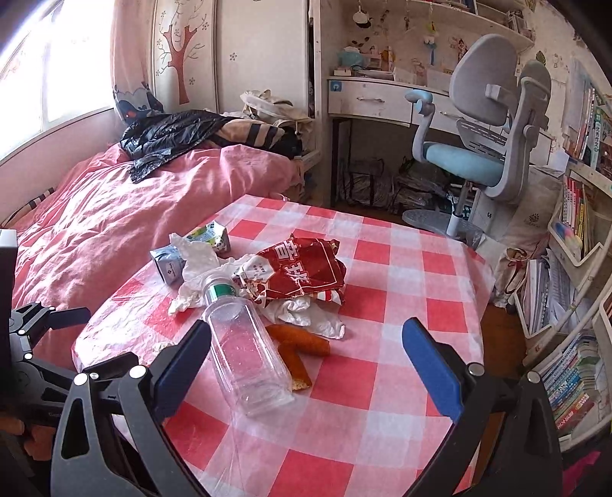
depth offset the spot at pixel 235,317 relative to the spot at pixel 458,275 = -10.9 cm
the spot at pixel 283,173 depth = 67.8 cm
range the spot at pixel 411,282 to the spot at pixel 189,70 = 163.4 cm
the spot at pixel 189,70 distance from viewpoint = 98.7 cm
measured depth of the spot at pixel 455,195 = 120.4 cm
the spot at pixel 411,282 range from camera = 31.0 cm
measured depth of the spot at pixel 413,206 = 131.3 cm
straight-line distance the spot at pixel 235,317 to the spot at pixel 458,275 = 32.3 cm
